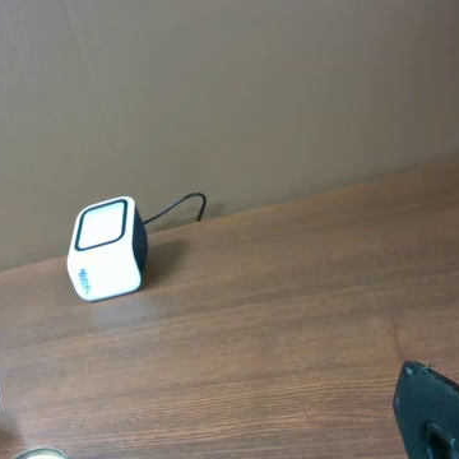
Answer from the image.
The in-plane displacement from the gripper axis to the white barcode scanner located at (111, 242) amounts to 108 millimetres to the left and 158 millimetres down.
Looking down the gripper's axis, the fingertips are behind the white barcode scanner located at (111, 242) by 385 millimetres.
